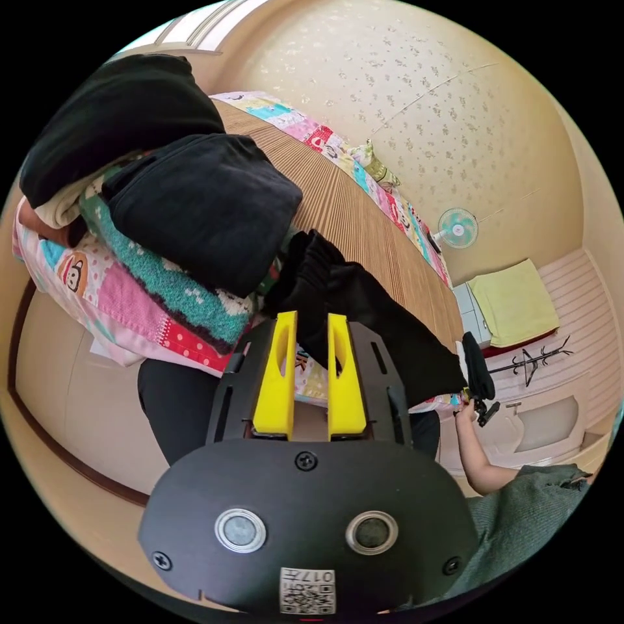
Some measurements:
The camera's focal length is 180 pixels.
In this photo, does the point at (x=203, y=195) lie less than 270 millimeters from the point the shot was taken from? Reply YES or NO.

YES.

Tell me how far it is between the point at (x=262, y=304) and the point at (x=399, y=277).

609 millimeters.

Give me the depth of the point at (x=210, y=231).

157 millimeters.

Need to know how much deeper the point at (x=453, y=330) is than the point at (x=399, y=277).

302 millimeters.

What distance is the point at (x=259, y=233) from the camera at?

191 millimeters.

